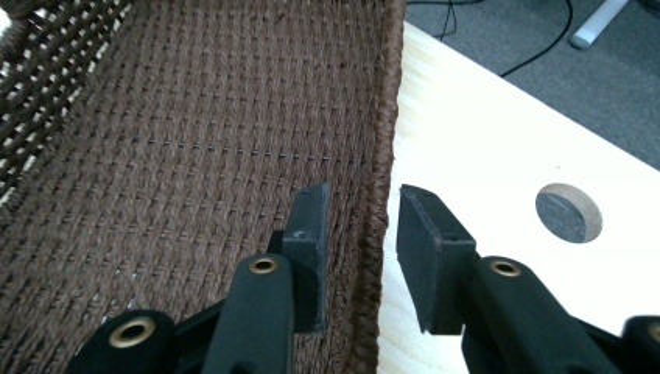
Input: How far into the scene is the point at (89, 265), counting from the camera?
Output: 223 millimeters
Input: From the camera, how far is the point at (461, 195)?
Output: 263 millimeters
Input: Tell me the distance from the viewpoint to the point at (402, 21).
Output: 164 millimeters
